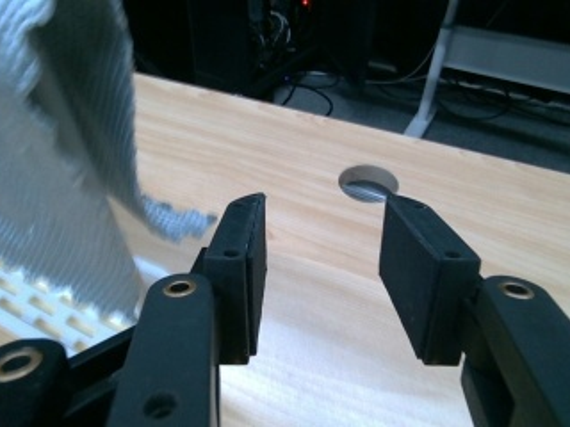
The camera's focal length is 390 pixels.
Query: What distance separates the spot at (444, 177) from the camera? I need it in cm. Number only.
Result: 32.5
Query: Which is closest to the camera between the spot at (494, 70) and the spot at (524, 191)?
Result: spot at (524, 191)
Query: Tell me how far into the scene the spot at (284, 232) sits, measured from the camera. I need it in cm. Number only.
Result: 28.3
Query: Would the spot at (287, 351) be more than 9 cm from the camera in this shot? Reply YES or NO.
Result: YES.
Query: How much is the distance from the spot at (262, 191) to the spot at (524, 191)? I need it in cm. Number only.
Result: 21.4
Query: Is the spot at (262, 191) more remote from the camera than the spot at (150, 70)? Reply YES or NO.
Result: NO.
